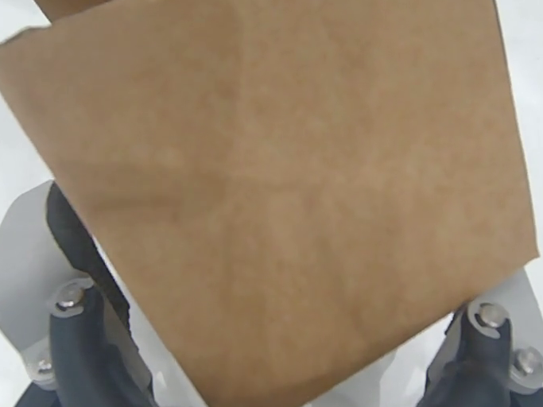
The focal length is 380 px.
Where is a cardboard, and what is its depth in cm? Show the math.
Location: (285, 141)
Edge pixels: (103, 246), (509, 86)
Size in the image = √((509 - 103)² + (246 - 86)²) = 436 px
Real size ≈ 8.6 cm
Depth = focal length × real size / size in the image = 380 × 8.6 / 436 = 7.5 cm
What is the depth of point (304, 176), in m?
0.071
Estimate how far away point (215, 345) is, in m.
0.074
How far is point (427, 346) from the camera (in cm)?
14.0
